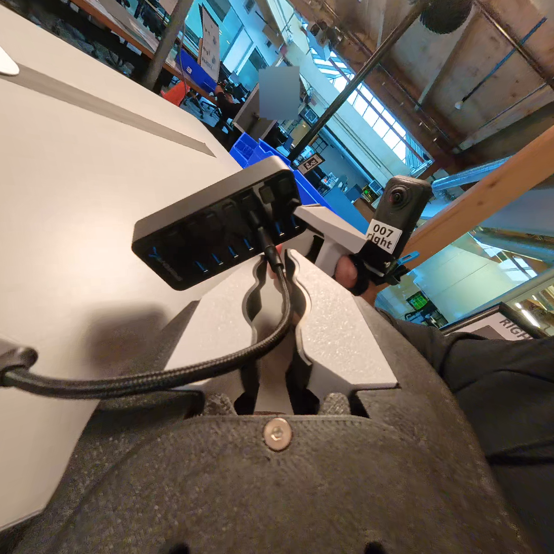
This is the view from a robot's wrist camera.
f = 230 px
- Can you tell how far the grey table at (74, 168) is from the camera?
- about 208 mm
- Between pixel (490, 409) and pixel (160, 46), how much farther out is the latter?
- about 232 mm
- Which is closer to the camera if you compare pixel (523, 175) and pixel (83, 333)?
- pixel (83, 333)
